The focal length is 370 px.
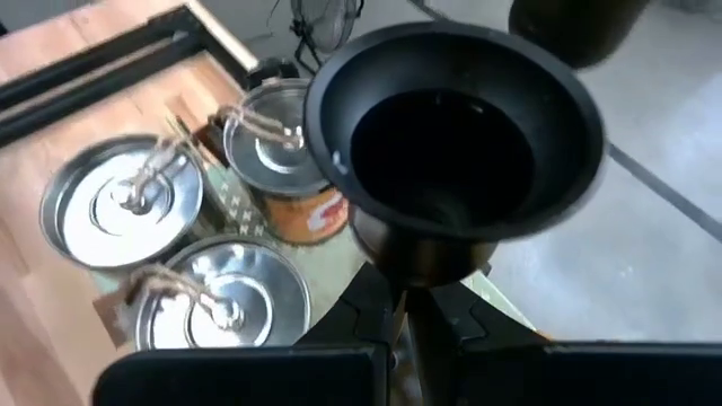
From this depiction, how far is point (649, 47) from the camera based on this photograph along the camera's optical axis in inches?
72.16

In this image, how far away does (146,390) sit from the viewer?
35 mm

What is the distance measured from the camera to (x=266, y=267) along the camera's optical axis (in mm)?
176

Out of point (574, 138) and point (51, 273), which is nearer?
point (574, 138)

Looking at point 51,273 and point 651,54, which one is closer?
point 51,273

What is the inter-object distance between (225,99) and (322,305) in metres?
0.36

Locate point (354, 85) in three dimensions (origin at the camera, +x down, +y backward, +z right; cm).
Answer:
(-2.4, -7.4, -0.3)

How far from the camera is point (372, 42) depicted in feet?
0.24

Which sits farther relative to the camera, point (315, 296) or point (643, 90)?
point (643, 90)

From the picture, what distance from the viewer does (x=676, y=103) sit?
1.68 meters

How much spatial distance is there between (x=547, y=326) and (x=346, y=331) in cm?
134.9

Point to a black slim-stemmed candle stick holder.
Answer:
(452,134)

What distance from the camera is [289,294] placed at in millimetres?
171

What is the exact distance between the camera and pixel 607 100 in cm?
165.3

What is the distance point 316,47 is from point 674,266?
1.61 metres

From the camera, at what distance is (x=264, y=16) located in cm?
172.9

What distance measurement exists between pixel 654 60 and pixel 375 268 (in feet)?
7.65

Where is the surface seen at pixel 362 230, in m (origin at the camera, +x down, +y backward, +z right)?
(0.006, -0.077, -0.001)
